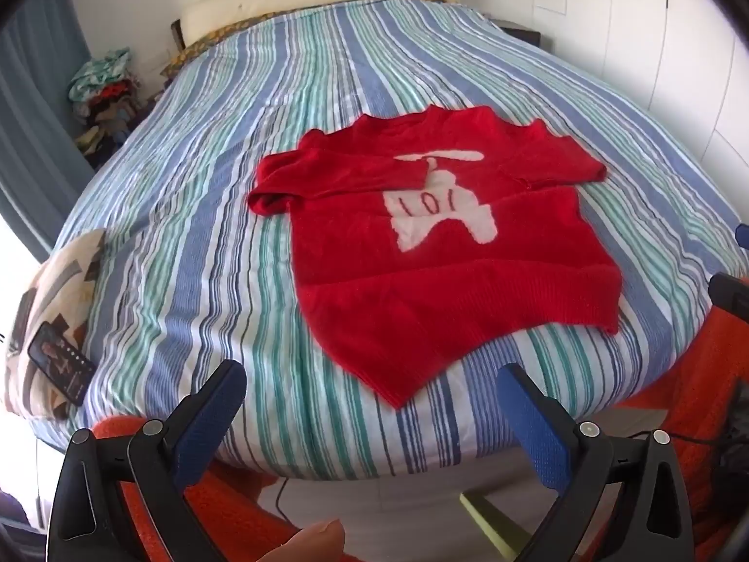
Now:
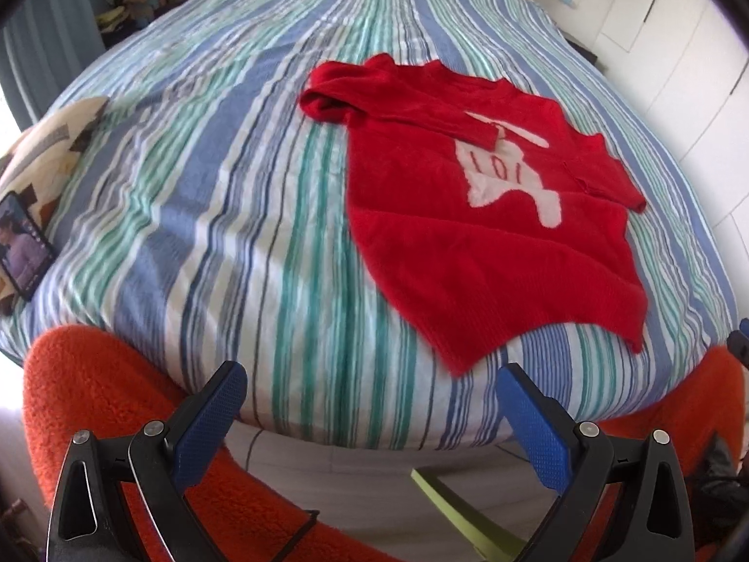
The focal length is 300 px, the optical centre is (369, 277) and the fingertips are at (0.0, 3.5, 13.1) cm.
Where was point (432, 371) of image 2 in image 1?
[377, 408]
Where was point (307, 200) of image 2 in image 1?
[268, 289]
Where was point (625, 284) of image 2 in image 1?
[575, 270]
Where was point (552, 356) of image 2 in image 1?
[500, 370]
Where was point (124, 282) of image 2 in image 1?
[147, 381]
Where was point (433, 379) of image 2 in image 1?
[379, 415]
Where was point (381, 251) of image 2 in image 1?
[323, 320]
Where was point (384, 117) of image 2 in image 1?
[317, 195]
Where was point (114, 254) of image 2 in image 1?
[137, 361]
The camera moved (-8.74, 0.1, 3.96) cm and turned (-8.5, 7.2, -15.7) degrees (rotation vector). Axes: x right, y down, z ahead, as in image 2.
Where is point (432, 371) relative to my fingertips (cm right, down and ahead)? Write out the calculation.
Match in image 1: (377, 408)
Lens distortion: small
With the camera's turn undone = (377, 408) rotated by (8.5, -7.2, 15.7) degrees = (312, 352)
Shift in x = 312 - 432 = -120 px
Pixels from centre = 312 - 369 = -57 px
Depth = (focal length · move right - pixels from centre · move ahead) / shift = (300 · (-8.74) - (-57) · 3.96) / (-120) = (-2622 - (-225.72)) / (-120) = -2396.28 / (-120) = 20.0 cm
Right of the camera ≈ 4.5 cm
Down from the camera ≈ 6.6 cm
From the fingertips = (right, down, depth) - fingertips = (4.5, 6.6, 20.0) - (0.0, 3.5, 13.1) = (4.5, 3.1, 6.9) cm
Would the fingertips close on that exact spot? no
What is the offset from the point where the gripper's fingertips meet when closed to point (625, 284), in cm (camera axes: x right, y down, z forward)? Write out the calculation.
Match in image 1: (575, 270)
Lens distortion: too large to triangulate
Depth by eye ≈ 21.3 cm
Right of the camera ≈ 25.0 cm
Down from the camera ≈ 0.7 cm
From the fingertips = (right, down, depth) - fingertips = (25.0, 0.7, 21.3) - (0.0, 3.5, 13.1) = (25.0, -2.8, 8.2) cm
Would the fingertips close on that exact spot? no
